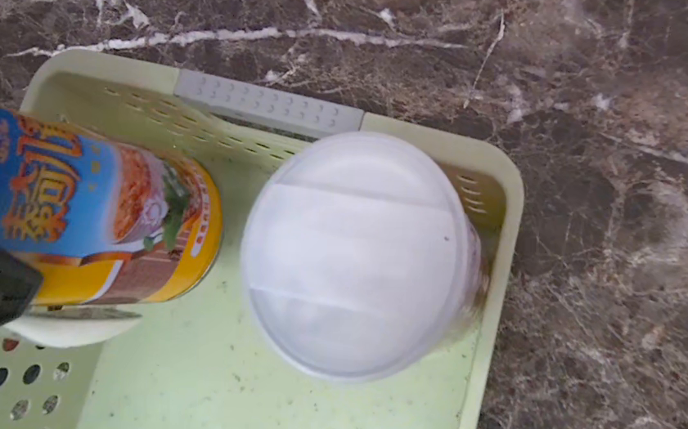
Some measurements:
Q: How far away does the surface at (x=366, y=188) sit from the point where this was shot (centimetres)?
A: 15.9 centimetres
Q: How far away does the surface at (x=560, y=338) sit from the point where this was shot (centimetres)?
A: 24.7 centimetres
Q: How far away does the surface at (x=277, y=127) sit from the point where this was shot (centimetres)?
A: 23.0 centimetres
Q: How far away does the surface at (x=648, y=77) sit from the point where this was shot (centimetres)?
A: 24.9 centimetres
